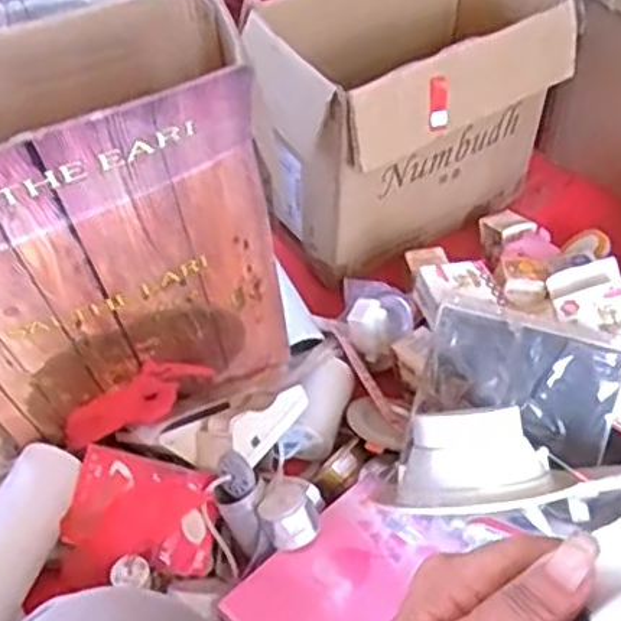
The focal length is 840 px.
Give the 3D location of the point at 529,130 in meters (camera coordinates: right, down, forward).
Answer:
(0.302, -0.248, 1.156)

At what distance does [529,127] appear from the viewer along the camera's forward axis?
3.777 feet

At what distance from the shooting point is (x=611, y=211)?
1.279m

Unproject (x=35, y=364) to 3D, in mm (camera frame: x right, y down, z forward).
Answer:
(-250, 49, 759)

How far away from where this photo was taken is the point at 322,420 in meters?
0.936

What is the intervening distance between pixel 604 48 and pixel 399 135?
14.43 inches

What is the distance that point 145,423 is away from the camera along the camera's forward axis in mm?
880

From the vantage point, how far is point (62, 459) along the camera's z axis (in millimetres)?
875

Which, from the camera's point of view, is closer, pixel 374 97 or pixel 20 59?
pixel 20 59

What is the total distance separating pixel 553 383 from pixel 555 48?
0.445 meters

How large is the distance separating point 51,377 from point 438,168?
561mm

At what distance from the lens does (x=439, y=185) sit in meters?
1.107

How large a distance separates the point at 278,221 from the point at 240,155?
1.686ft

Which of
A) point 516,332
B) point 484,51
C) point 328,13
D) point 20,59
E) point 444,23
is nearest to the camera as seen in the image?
point 20,59

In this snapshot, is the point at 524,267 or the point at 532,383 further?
the point at 524,267

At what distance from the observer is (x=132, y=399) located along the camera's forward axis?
870mm

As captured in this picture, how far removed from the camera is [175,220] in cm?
67.6

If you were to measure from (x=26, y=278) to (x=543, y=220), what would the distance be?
862 mm

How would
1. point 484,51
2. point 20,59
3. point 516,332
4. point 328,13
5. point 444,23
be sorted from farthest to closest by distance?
point 444,23
point 328,13
point 484,51
point 516,332
point 20,59

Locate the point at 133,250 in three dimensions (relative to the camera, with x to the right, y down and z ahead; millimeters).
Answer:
(-142, -48, 670)

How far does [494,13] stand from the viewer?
119.8 centimetres

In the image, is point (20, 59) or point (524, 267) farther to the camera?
point (524, 267)

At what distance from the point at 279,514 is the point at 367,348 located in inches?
10.35
